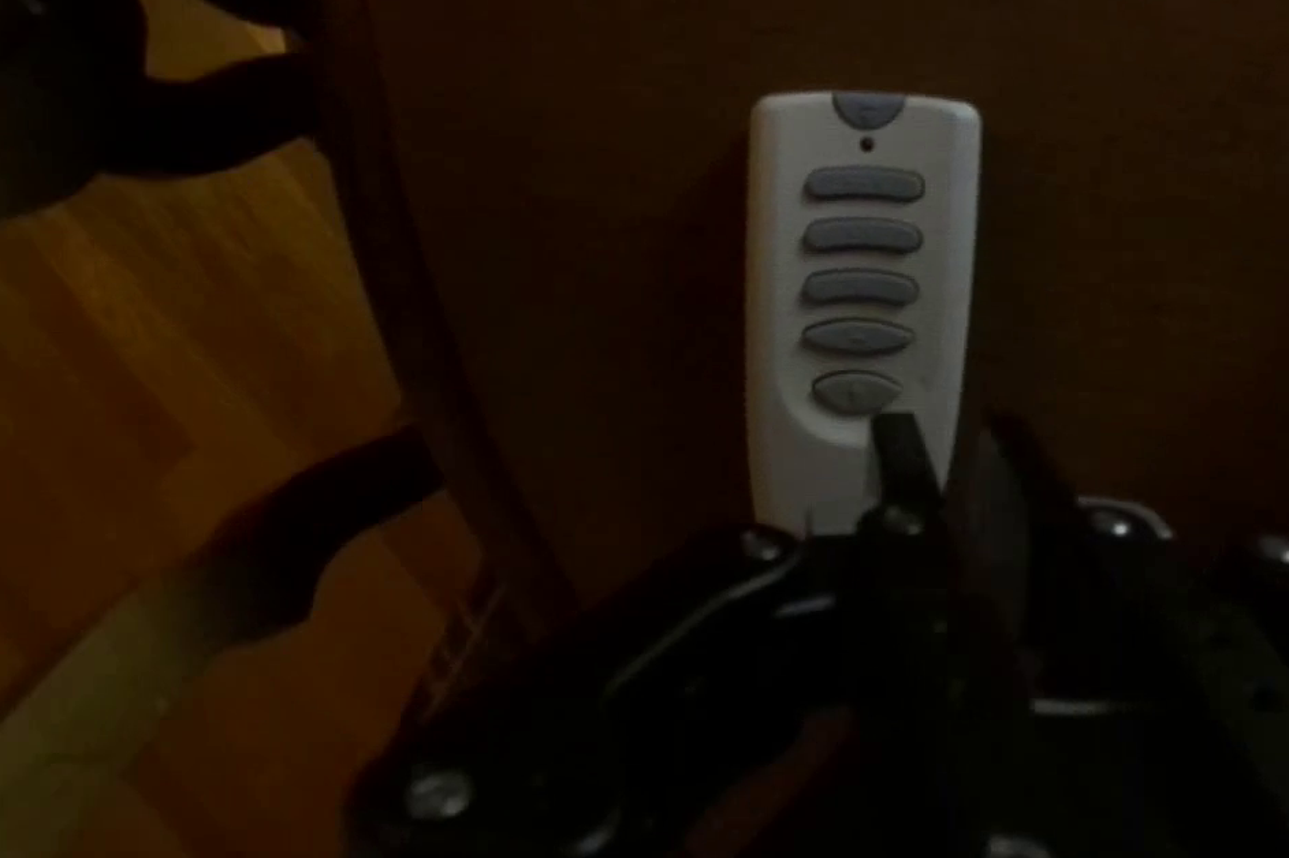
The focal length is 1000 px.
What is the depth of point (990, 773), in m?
0.076
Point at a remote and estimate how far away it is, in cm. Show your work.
Position in the image: (863, 157)
Opposite edges: (746, 309), (969, 318)
Size in the image = sqrt((969 - 746)**2 + (318 - 309)**2) = 223 px
Real size ~ 4.4 cm
Depth = focal length * real size / size in the image = 1000 * 4.4 / 223 = 19.7 cm
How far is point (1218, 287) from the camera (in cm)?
24.3
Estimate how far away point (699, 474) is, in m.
0.252
